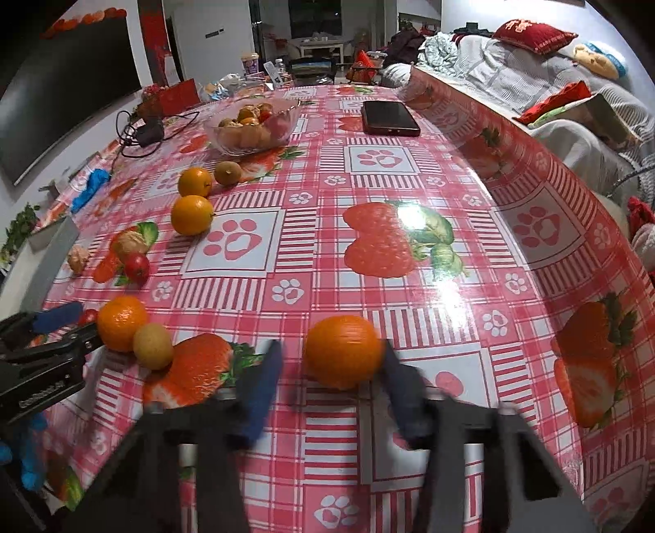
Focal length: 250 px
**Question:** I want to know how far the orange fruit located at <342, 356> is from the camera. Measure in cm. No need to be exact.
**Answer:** 10 cm

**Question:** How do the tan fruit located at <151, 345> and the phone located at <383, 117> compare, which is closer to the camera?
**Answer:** the tan fruit

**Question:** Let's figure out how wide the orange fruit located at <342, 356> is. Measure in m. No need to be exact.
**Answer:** 0.03 m

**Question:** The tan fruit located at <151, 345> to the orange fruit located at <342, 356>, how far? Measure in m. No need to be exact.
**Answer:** 0.10 m

